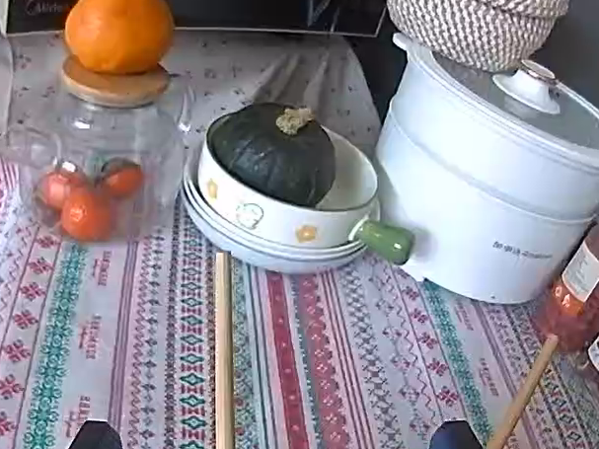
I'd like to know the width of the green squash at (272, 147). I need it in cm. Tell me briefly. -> Approximately 10.4 cm.
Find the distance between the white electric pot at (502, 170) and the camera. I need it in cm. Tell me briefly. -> 44.9 cm, roughly.
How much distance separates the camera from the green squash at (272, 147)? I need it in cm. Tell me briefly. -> 45.6 cm or so.
